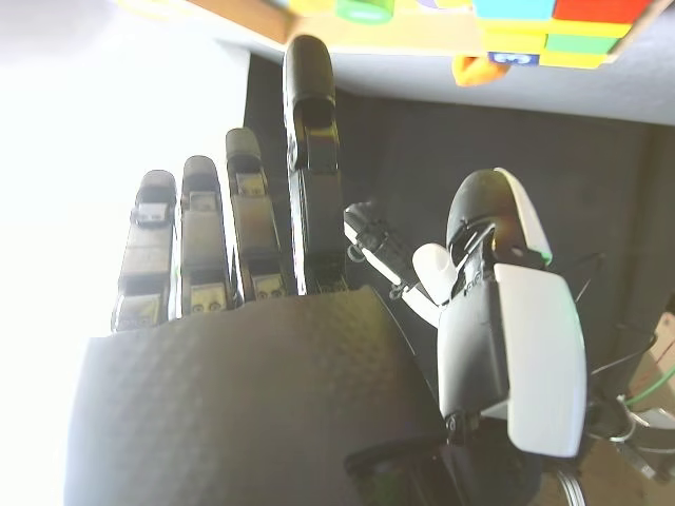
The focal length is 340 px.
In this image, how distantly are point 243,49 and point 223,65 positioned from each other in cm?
3.7

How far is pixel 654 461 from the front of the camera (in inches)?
14.69

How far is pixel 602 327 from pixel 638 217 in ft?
0.93

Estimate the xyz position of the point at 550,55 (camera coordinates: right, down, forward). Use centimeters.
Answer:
(10.9, -11.2, 16.6)

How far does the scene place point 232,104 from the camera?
444 millimetres

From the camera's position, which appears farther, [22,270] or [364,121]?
[364,121]

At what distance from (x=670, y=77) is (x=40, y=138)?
1.938ft

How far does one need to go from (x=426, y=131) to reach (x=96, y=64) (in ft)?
1.82

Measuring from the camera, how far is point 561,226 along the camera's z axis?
0.72m

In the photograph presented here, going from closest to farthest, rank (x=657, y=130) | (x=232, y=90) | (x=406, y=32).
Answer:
(x=406, y=32) < (x=232, y=90) < (x=657, y=130)

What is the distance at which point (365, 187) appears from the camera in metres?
0.74

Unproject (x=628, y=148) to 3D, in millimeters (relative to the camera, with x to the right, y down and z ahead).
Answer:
(576, -247, 637)

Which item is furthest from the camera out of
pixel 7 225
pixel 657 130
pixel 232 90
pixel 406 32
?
pixel 657 130

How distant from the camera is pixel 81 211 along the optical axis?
35.9cm

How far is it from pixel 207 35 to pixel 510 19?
0.37 meters

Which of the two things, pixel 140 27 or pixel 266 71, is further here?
pixel 266 71

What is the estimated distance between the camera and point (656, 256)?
73.7 cm

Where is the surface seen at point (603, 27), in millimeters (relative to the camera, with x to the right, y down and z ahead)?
(104, -96, 123)

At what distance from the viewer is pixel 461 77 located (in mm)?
292

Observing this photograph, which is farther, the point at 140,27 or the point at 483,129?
the point at 483,129

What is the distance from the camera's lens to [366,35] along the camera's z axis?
0.744 feet

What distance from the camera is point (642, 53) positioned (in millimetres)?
233

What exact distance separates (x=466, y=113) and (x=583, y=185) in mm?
291
